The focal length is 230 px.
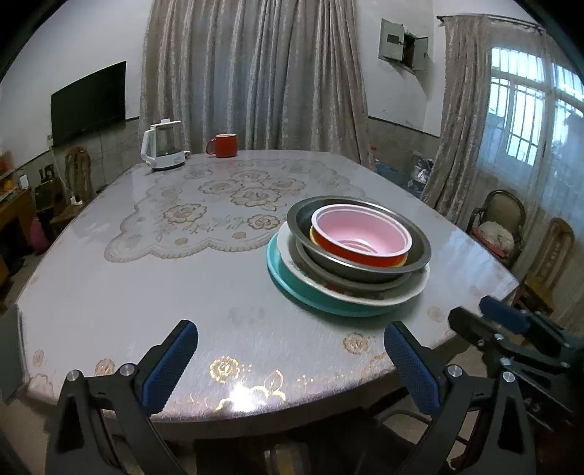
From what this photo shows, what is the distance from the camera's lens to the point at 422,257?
0.707 ft

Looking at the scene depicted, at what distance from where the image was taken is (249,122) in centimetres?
170.7

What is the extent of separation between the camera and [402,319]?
23.4 cm

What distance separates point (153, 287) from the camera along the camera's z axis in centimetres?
23.8

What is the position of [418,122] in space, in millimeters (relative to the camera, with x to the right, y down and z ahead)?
(1653, -1711, 2185)

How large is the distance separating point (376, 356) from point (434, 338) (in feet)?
0.276

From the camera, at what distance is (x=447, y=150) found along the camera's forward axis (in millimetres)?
1811

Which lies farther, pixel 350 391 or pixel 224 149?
pixel 224 149

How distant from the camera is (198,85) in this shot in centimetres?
136.5

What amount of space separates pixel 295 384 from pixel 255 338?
5.9 cm

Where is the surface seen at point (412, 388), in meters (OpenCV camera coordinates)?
(0.051, 0.055, 0.071)

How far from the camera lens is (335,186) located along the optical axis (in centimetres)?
57.3

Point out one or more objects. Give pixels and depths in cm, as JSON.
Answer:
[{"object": "table", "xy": [146, 285], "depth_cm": 23.9}]

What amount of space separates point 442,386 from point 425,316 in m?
0.219

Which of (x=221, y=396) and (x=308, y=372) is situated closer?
(x=221, y=396)

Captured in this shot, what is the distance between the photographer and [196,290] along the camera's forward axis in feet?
0.802

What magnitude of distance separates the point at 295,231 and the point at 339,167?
0.635 metres

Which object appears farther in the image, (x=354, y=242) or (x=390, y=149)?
(x=390, y=149)
